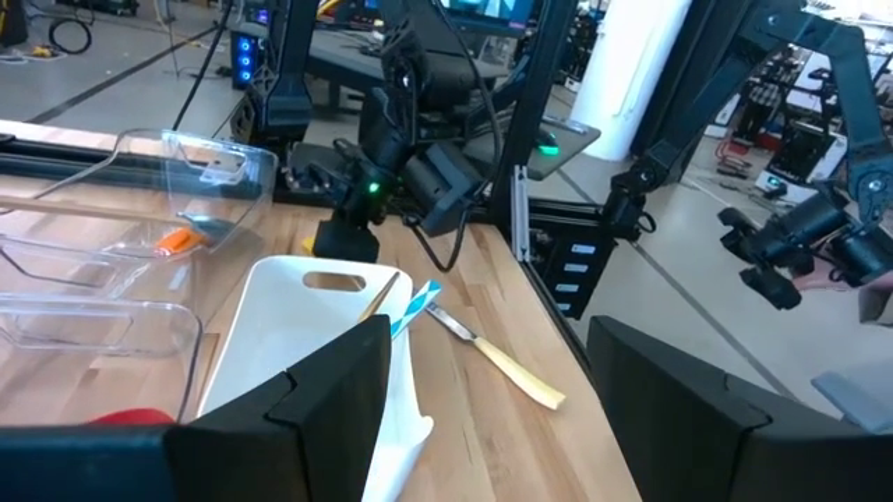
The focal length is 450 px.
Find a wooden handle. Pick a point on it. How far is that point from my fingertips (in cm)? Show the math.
Where the fingertips would meet: at (492, 334), depth ≈ 11.0 cm
Wooden handle: at (547, 396), depth ≈ 42.3 cm
Ahead = object depth - fingertip depth = 42.3 - 11.0 = 31.3 cm
Right of the fingertips ≈ 8.1 cm
Down from the fingertips ≈ 11.4 cm
Straight-line distance = √(ahead² + right² + down²) = √(31.3² + 8.1² + 11.4²) = 34.3 cm
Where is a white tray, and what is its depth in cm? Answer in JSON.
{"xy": [293, 315], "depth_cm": 42.0}
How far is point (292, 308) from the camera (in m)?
0.417
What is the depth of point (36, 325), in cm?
37.5
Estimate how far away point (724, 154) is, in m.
4.764
